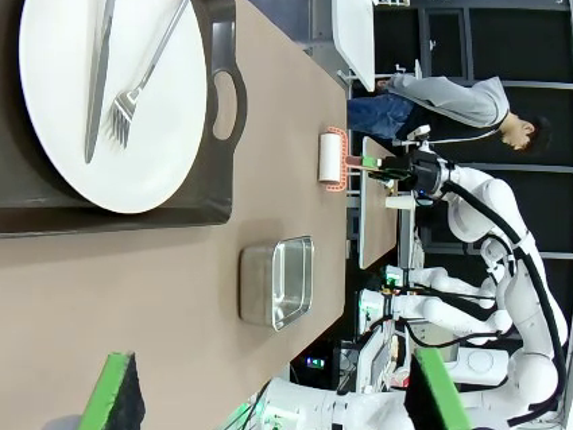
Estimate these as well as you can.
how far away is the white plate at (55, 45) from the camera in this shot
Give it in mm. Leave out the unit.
318
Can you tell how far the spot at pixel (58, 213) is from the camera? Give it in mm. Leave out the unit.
348
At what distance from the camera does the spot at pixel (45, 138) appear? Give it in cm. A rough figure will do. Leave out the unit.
31
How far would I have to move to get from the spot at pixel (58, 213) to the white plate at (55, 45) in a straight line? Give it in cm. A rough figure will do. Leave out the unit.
13
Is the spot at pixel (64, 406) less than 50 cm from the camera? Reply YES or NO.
YES
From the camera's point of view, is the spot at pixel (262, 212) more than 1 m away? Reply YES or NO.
NO
